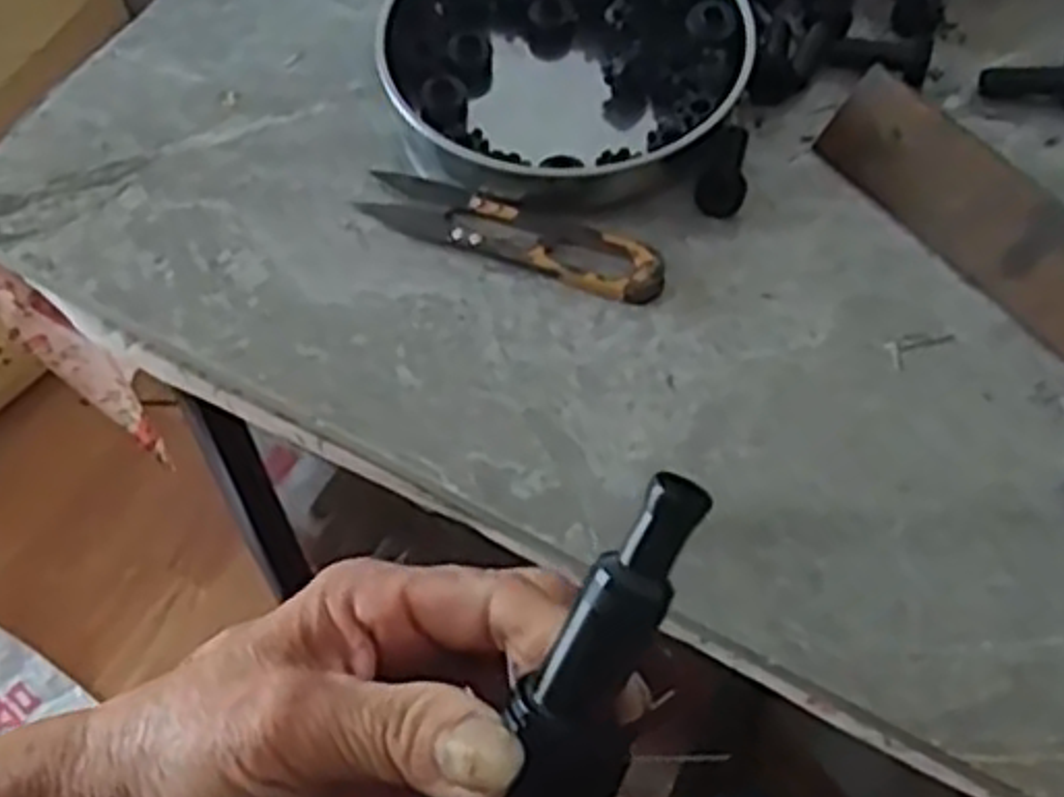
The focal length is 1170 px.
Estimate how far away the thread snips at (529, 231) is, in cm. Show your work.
Opposite edges: (358, 203), (661, 296)
Real size ≈ 11.7 cm
Apparent size = √((661 - 358)² + (296 - 203)²) = 317 px
Distance = focal length · real size / apparent size = 1170 · 11.7 / 317 = 43.2 cm
